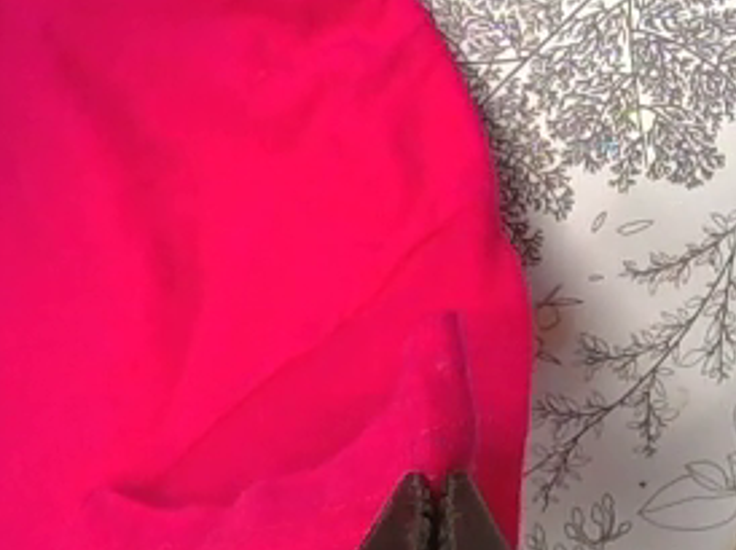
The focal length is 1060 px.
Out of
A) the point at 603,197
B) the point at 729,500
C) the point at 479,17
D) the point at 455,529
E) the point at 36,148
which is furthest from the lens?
the point at 36,148

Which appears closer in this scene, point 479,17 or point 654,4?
point 654,4

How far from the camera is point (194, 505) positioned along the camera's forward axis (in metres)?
0.320

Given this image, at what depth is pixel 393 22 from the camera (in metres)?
0.300

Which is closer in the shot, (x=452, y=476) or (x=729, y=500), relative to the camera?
(x=452, y=476)

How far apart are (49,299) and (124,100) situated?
2.86 inches

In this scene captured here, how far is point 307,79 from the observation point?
1.029 feet

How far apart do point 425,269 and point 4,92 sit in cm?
18.2

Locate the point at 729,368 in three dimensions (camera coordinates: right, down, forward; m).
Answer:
(0.088, 0.023, 0.251)

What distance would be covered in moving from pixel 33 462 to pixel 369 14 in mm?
191

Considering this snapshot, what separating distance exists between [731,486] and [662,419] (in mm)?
24

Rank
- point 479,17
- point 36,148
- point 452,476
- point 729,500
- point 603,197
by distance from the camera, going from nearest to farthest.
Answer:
point 452,476
point 729,500
point 603,197
point 479,17
point 36,148

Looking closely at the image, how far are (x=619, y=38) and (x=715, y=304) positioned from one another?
72 mm

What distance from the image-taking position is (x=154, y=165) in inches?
13.49

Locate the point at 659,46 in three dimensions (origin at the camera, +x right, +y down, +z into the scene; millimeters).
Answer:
(73, -57, 264)

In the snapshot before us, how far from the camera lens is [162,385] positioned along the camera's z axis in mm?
337

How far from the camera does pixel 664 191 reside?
26.1 cm

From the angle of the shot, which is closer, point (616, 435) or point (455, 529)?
point (455, 529)

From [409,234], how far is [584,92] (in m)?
0.060

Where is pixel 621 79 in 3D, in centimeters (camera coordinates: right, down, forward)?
(6.5, -5.0, 26.9)

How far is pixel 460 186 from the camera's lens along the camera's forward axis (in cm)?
28.3

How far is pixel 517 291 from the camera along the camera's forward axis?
265mm

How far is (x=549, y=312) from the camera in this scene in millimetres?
276
